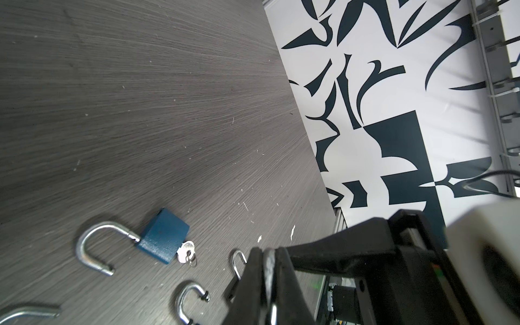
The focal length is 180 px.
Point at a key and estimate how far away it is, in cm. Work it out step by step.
Location: (185, 251)
Edges: (185, 242), (186, 262)
Size in pixels = sqrt((186 - 185)^2 + (262 - 242)^2) = 20 px
Actual size ≈ 2.0 cm
Distance = focal length * actual size / size in pixels = 180 * 2.0 / 20 = 18.0 cm
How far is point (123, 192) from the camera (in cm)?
16.6
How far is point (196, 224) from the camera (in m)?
0.216
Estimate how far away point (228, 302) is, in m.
0.226
